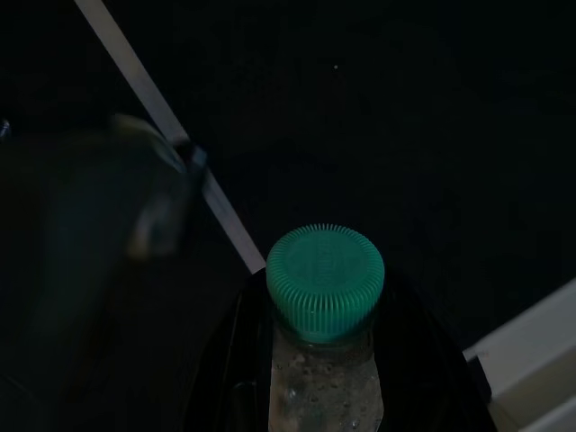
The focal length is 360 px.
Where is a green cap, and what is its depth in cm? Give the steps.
Pixel: (325, 269)
Edges: (325, 224), (325, 343)
Size in the image = 343 − 224 = 119 px
Physical size ≈ 3.0 cm
Distance from the camera = focal length × physical size ÷ size in the image = 360 × 3.0 ÷ 119 = 9.1 cm
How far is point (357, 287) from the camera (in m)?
0.081
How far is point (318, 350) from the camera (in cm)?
8.7
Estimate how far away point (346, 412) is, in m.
0.101
